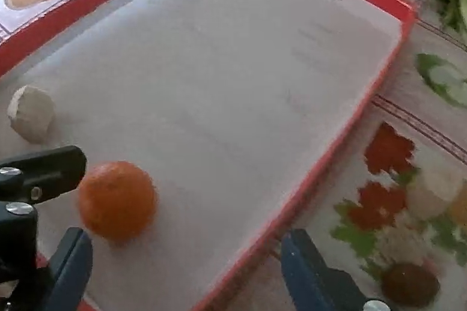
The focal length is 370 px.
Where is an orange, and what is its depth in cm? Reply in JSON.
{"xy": [116, 193], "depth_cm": 15.3}
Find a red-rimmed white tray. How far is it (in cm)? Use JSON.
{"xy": [223, 62], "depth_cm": 23.5}
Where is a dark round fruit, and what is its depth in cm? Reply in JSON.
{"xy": [410, 284], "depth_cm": 13.9}
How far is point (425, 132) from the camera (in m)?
0.198
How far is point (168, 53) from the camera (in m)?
0.243
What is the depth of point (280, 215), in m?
0.146
